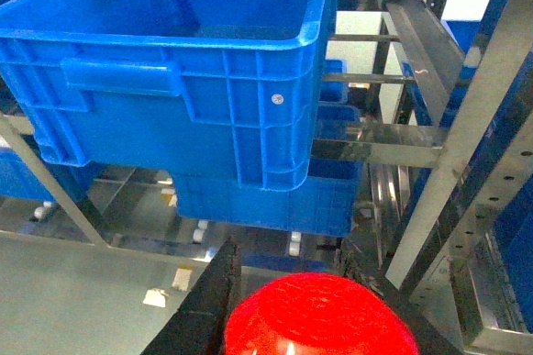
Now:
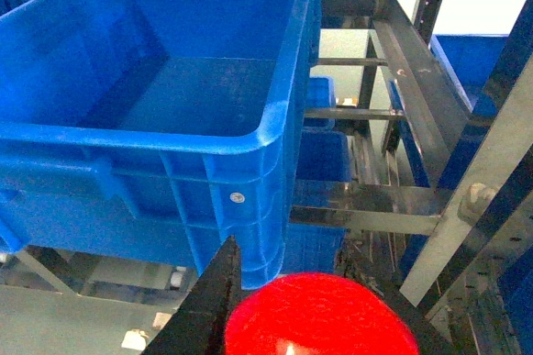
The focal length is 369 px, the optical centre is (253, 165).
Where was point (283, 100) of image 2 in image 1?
[316, 20]
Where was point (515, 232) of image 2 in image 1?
[508, 170]
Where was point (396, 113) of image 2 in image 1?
[407, 78]
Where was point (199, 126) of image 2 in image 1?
hidden
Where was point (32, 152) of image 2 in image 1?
[119, 57]
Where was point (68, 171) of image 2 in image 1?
[148, 70]
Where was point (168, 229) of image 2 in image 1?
[217, 133]
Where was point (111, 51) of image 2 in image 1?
[151, 16]
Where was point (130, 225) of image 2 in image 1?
[186, 130]
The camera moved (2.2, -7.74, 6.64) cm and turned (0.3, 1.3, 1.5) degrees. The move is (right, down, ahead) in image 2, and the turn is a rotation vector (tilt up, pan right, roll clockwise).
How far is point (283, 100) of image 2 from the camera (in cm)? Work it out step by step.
In image 1: (316, 20)
Lens distortion: small
With the camera's turn undone = (316, 20) rotated by (-0.3, -1.3, -1.5) degrees = (304, 21)
Shift in y = 21 - 100 = -79 px
Pixels from centre = 21 - 165 = -144 px
Depth = (focal length * move down - pixels from centre * move ahead) / shift = (369 * (-7.74) - (-144) * 6.64) / (-79) = (-2856.06 - (-956.16)) / (-79) = -1899.9 / (-79) = 24.0 cm
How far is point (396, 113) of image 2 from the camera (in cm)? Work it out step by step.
In image 1: (407, 78)
Lens distortion: small
With the camera's turn undone = (407, 78) rotated by (-0.3, -1.3, -1.5) degrees = (395, 77)
Shift in y = 77 - 113 = -36 px
Pixels from centre = 77 - 165 = -88 px
Depth = (focal length * move down - pixels from centre * move ahead) / shift = (369 * (-7.74) - (-88) * 6.64) / (-36) = (-2856.06 - (-584.32)) / (-36) = -2271.74 / (-36) = 63.1 cm
